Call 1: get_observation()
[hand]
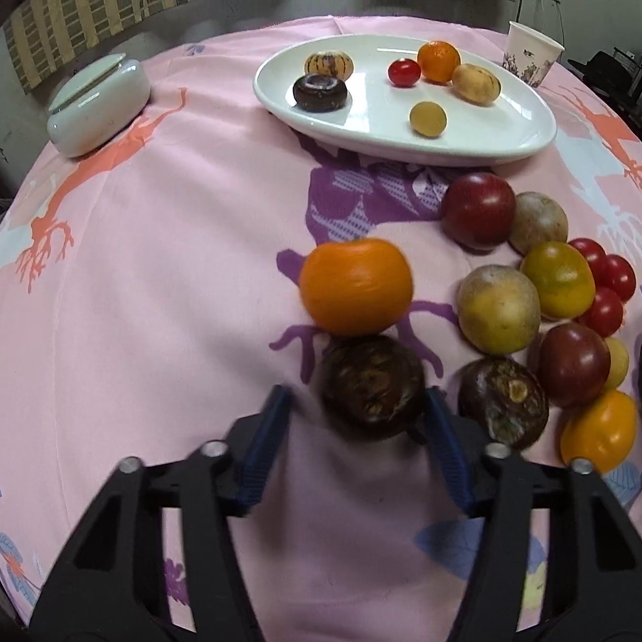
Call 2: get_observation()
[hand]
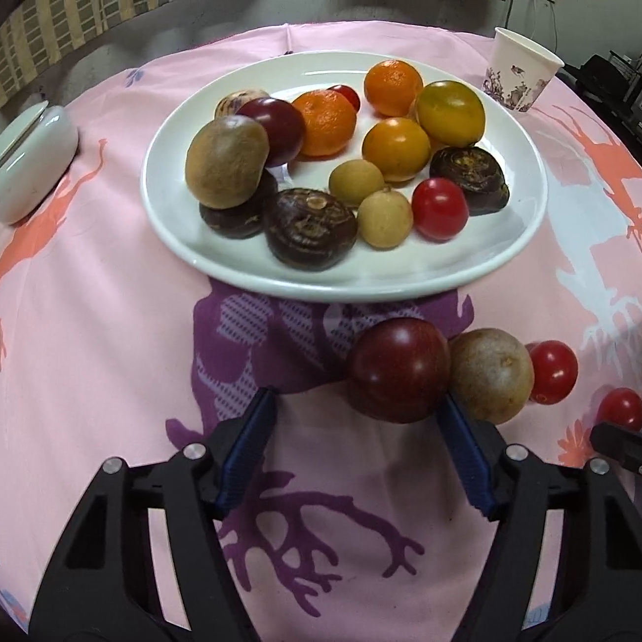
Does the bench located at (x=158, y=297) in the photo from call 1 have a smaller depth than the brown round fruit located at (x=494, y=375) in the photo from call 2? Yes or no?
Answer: No.
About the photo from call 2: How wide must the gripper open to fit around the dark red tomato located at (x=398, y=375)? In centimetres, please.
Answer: ~3.7 centimetres.
